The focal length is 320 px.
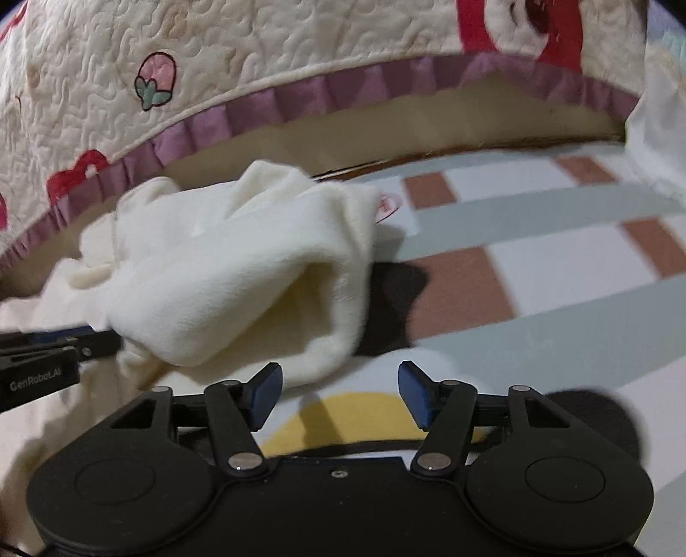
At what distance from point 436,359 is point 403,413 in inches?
1.39

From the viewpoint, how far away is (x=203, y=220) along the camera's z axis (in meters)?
0.28

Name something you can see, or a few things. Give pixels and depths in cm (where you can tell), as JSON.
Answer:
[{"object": "mat", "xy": [536, 266], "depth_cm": 18.9}, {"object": "quilted bedspread", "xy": [215, 73], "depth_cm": 26.0}, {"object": "white cloth", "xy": [656, 129]}]

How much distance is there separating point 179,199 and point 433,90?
0.30 m

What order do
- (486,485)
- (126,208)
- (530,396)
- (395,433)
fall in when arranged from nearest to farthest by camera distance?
(486,485) < (530,396) < (395,433) < (126,208)

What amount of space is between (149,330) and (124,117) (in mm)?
315

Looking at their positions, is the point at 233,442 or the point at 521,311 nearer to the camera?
the point at 233,442

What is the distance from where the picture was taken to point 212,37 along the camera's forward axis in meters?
0.23

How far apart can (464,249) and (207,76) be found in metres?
0.31

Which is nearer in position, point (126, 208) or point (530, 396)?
point (530, 396)

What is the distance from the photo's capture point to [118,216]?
0.34 meters

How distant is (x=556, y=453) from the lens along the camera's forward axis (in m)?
0.05

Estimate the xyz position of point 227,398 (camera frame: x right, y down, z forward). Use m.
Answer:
(-0.033, 0.029, 0.083)

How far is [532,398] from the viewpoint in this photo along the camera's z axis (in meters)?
0.08

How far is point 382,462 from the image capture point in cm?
5.8

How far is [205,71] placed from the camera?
0.26 m

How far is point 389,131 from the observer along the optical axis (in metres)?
0.32

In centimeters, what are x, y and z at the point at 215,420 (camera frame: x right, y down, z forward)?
(-3.2, 3.1, 7.1)
